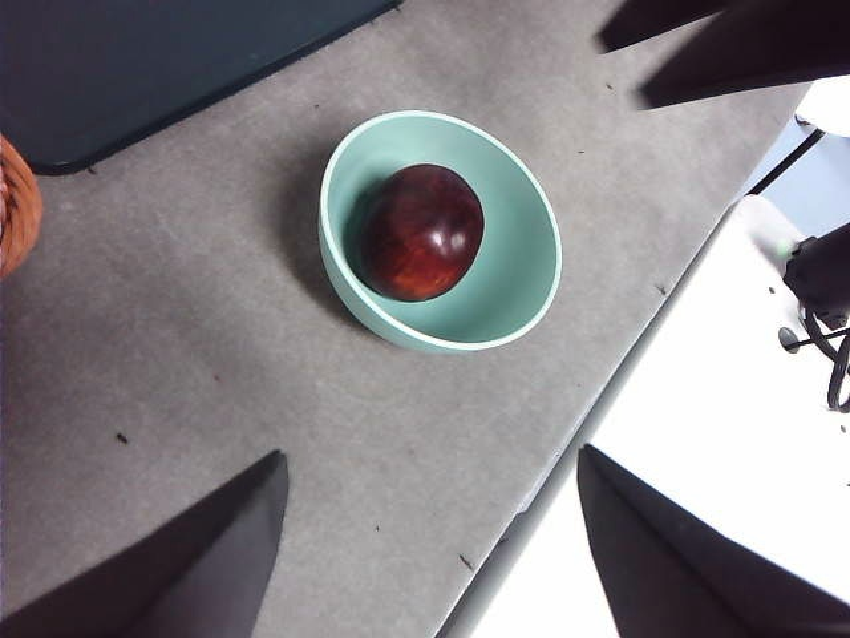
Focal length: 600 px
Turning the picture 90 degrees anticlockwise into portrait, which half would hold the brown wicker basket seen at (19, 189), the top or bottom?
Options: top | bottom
bottom
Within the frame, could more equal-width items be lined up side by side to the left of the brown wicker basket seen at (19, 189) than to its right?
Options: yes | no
no
